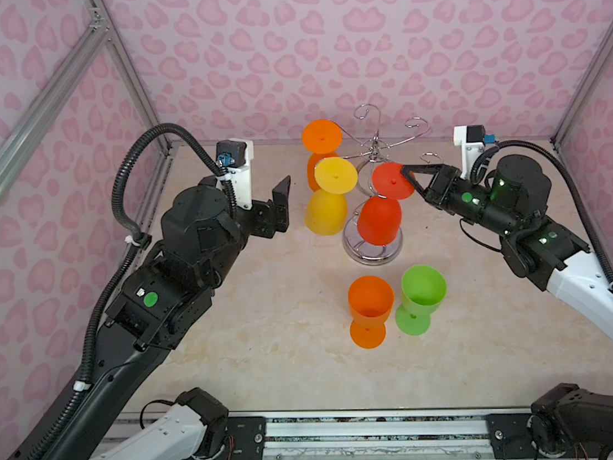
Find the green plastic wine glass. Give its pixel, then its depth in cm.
(424, 287), 82.4 cm
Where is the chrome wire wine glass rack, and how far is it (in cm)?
(364, 155), 76.6 cm
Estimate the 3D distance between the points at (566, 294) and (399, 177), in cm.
29.7
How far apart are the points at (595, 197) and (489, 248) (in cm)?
66.8
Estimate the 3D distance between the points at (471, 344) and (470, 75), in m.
0.667
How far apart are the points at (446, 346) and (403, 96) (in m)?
0.644
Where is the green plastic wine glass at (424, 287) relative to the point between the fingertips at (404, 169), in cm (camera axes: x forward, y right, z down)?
11.3, 5.7, 23.2
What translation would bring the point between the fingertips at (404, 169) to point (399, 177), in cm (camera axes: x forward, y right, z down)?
-0.8, -0.9, 1.4
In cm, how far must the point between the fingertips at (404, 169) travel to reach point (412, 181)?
3.3
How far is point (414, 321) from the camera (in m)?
0.885
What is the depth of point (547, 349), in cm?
85.5
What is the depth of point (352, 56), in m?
1.057
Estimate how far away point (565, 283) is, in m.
0.516
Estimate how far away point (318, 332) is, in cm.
87.9
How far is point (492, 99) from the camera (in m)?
1.156
